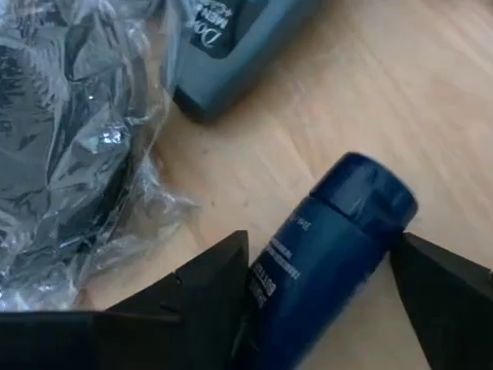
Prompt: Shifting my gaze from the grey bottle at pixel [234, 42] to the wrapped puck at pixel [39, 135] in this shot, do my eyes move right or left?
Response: Left

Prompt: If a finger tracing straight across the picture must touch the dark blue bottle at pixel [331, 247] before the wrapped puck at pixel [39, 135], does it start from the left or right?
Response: Right

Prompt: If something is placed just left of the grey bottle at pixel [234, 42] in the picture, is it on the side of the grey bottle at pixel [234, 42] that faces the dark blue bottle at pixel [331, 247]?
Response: No

